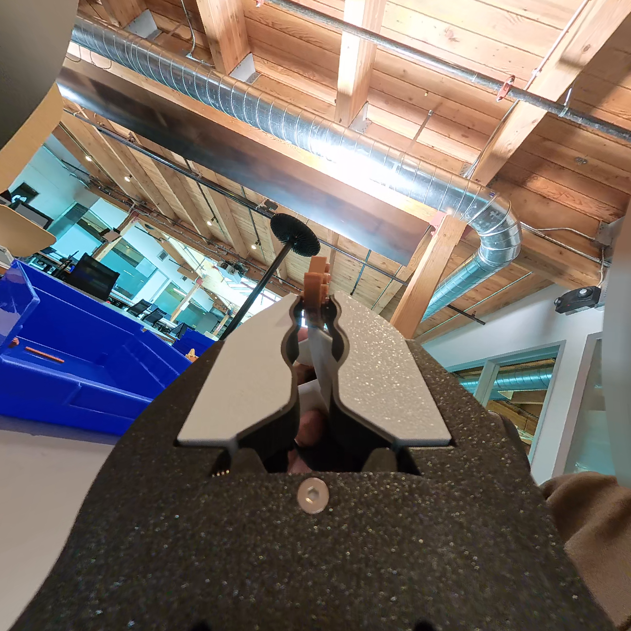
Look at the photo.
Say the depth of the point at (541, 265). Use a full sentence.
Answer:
The camera sees the point at (541, 265) at a depth of 7.3 feet.
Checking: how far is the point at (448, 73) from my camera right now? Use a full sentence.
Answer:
In this image, the depth of the point at (448, 73) is roughly 6.4 feet.
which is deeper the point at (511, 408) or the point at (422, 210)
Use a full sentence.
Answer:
Between the point at (511, 408) and the point at (422, 210), the more distant from the lens is the point at (511, 408).
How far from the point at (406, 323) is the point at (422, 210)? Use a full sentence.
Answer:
The point at (406, 323) lies at a distance from the point at (422, 210) of about 3.7 feet.
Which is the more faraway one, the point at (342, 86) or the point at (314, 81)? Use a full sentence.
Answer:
As for the point at (342, 86) and the point at (314, 81), the farther away is the point at (314, 81).
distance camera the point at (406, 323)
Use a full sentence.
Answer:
From where the picture was taken, the point at (406, 323) is about 6.4 feet away.
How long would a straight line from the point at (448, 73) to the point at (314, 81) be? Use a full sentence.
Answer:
A straight line from the point at (448, 73) to the point at (314, 81) would be 3.9 feet long.
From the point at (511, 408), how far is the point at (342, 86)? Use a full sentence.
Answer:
Measured in 3D, the distance from the point at (511, 408) to the point at (342, 86) is 15.4 feet.
